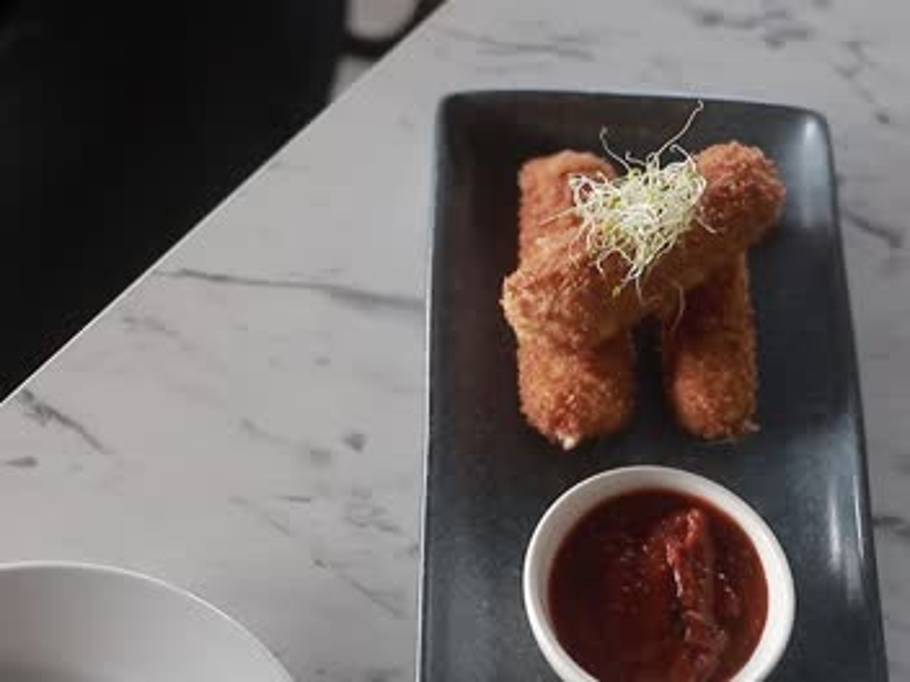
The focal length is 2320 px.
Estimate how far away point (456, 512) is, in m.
0.65
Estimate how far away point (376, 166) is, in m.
0.73
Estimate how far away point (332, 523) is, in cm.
65.8
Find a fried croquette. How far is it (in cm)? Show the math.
Pixel: (567, 373)
Edges: (549, 156), (580, 440)
Size in the image = √((580 - 549)² + (440 - 156)²) = 286 px
Physical size ≈ 8.3 cm
Depth = focal length × physical size / size in the image = 2320 × 8.3 / 286 = 67.3 cm
